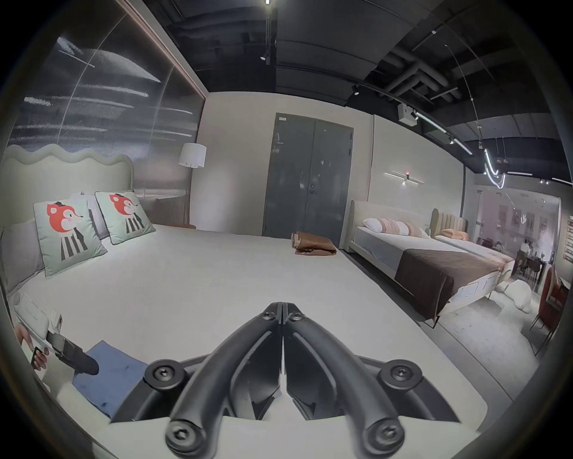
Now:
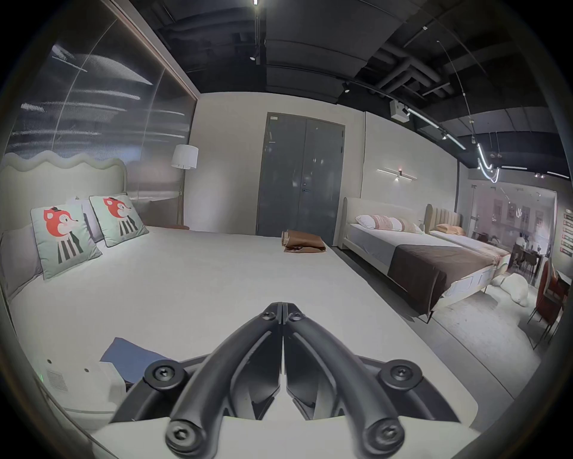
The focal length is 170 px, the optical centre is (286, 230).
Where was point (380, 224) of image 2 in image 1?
[387, 228]
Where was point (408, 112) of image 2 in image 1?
[416, 116]
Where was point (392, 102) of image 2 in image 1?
[401, 105]
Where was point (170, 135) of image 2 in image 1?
[177, 133]
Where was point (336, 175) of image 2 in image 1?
[344, 178]
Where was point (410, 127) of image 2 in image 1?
[418, 131]
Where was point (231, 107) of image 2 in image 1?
[239, 107]
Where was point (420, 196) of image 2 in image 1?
[426, 200]
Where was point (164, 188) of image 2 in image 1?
[171, 186]
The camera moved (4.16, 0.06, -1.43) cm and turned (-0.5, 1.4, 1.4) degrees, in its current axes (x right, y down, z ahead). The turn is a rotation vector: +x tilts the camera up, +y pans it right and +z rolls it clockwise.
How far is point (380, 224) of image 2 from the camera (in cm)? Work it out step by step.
Same point in image 1: (387, 228)
Lens distortion: too large to triangulate
Depth by eye ≈ 252.5 cm
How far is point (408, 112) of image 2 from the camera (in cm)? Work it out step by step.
Same point in image 1: (416, 116)
Lens distortion: too large to triangulate
Depth by eye ≈ 189.7 cm
